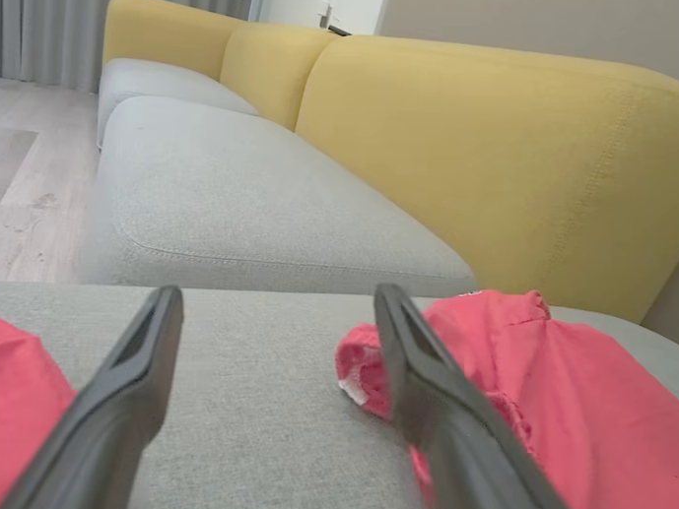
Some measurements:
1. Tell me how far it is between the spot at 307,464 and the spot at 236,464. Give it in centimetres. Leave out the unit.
3.7
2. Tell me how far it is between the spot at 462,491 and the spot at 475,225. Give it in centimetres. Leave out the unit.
82.6
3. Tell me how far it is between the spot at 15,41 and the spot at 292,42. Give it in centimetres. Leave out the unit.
219.0
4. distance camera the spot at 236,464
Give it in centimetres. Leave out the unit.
22.3
